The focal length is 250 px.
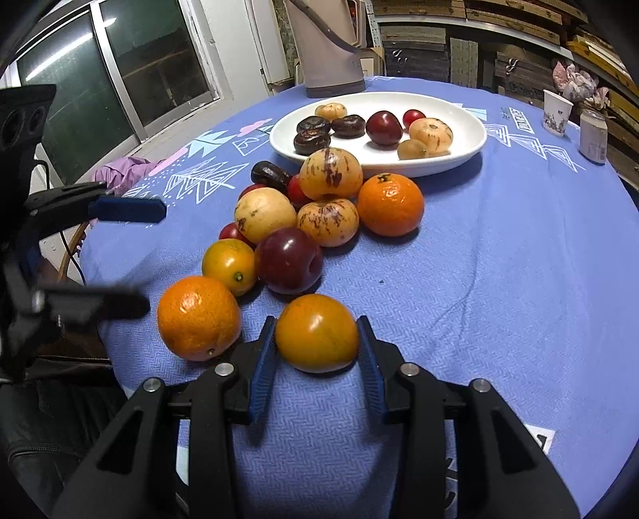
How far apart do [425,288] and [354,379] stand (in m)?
0.067

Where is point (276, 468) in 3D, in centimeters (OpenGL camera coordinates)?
(-1.8, -9.5, -8.2)

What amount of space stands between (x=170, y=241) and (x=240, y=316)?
0.511 feet

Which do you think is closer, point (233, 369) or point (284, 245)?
point (233, 369)

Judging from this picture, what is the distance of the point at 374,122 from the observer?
220 mm

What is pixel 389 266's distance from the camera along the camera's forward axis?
15.0 cm

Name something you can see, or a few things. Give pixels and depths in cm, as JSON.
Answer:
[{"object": "orange-yellow fruit", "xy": [317, 332], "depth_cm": 9.7}]

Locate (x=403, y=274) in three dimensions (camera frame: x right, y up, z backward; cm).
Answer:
(5.4, -0.7, -14.4)

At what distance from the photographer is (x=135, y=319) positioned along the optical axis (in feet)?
0.255

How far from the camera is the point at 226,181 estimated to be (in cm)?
27.7

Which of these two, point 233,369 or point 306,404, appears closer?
point 233,369

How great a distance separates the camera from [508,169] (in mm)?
195

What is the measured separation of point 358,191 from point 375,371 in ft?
0.392

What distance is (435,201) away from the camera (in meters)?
0.182

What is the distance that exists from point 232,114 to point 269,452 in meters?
1.634

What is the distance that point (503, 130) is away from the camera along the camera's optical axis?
26.2cm

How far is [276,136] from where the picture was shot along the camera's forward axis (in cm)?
26.0

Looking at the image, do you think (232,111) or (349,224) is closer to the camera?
(349,224)
